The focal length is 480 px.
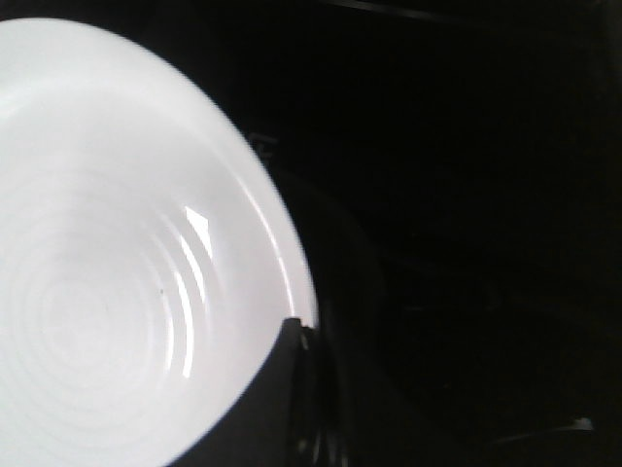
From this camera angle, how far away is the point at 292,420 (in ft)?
0.228

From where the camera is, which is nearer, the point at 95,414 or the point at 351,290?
the point at 95,414

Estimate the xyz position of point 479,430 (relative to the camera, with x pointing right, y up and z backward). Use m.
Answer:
(0.060, -0.072, -0.167)

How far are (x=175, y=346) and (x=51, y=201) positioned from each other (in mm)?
54

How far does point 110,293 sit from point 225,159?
0.050m

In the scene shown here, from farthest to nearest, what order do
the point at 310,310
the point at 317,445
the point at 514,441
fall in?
the point at 514,441 > the point at 310,310 > the point at 317,445

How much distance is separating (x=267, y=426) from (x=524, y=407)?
135 millimetres

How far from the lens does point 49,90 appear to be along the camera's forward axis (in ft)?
0.443

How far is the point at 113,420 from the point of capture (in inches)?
5.19

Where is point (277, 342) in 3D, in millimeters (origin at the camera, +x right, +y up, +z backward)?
(-5, -22, -86)

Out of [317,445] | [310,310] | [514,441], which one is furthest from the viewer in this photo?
[514,441]

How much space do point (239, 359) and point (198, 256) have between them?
0.030m

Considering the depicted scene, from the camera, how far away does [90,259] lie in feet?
0.442

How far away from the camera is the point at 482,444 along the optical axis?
0.545 ft

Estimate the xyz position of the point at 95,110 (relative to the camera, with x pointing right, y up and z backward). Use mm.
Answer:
(-59, 31, -135)

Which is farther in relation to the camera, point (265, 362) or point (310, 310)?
point (310, 310)

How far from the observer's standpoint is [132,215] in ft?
0.441

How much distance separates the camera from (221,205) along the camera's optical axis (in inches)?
5.07

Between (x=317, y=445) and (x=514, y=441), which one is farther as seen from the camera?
(x=514, y=441)

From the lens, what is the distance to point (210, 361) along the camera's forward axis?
0.130 metres

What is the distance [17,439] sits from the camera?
134 millimetres

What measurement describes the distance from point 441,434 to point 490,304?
0.409 ft

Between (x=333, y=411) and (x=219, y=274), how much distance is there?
68mm
